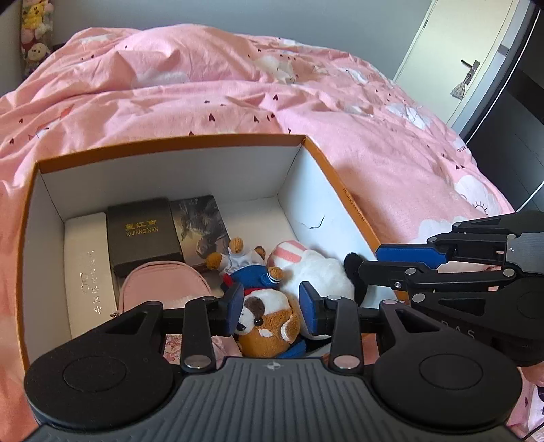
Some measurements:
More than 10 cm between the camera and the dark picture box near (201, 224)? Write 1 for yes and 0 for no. 1
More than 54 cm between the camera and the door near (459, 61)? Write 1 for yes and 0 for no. 1
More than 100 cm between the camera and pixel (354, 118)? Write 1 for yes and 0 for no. 0
